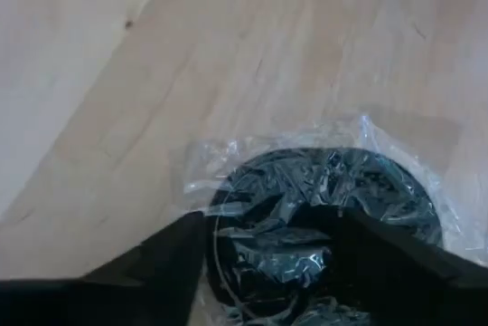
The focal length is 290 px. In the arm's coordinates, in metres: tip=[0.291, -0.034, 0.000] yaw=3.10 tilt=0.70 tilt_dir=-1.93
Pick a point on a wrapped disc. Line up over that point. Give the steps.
Wrapped disc: at (327, 236)
Going straight down, the gripper lands at: (270, 217)
Offset right in the picture ≈ 0.016 m
Offset up in the picture ≈ -0.007 m
Picture right, in the arm's axes = (cos(yaw), sin(yaw)) = (cos(3.10), sin(3.10)) = (-0.999, 0.042)
Picture up, in the arm's axes = (-sin(yaw), cos(yaw)) = (-0.042, -0.999)
Move = offset right · picture right + offset up · picture up = 0.016 · (-0.999, 0.042) + (-0.007) · (-0.042, -0.999) = (-0.016, 0.008) m
New position = tip + move = (0.291, -0.034) + (-0.016, 0.008) = (0.275, -0.026) m
Length of the move = √((-0.016)² + 0.008²) = 0.018 m
Lined up before moving (within 0.02 m)? 0.018 < 0.02, so yes
